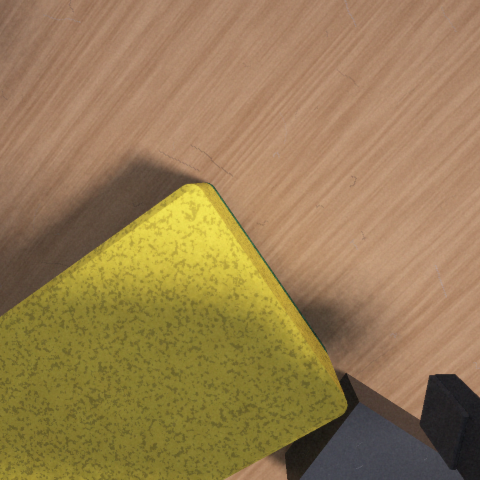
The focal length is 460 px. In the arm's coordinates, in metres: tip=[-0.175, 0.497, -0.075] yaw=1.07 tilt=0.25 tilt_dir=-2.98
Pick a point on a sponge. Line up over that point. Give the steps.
Sponge: at (145, 360)
Going straight down, the gripper lands at: (205, 382)
Error right in the picture ≈ -0.017 m
Error up in the picture ≈ 0.006 m
Picture right, in the arm's axes = (cos(yaw), sin(yaw)) = (cos(1.07), sin(1.07)) = (0.480, 0.877)
Picture up, in the arm's axes = (-sin(yaw), cos(yaw)) = (-0.877, 0.480)
Move = error right × picture right + error up × picture up = -0.017 × (0.480, 0.877) + 0.006 × (-0.877, 0.480) = (-0.013, -0.012) m
Target = tip + move = (-0.175, 0.497) + (-0.013, -0.012) = (-0.188, 0.485) m
Distance to move = √((-0.013)² + (-0.012)²) = 0.018 m
Lined up already (within 0.02 m)? 0.018 < 0.02, so yes
